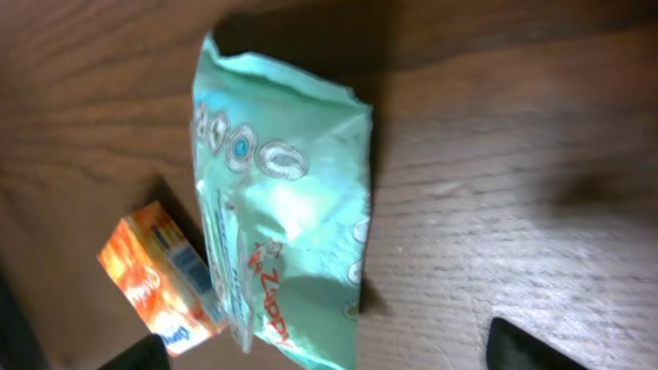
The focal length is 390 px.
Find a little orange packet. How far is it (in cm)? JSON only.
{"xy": [154, 265], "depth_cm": 19.4}
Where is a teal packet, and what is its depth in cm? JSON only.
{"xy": [280, 127], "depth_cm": 11.4}
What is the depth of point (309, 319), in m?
0.134
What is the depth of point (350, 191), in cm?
11.8
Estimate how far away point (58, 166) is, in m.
0.266
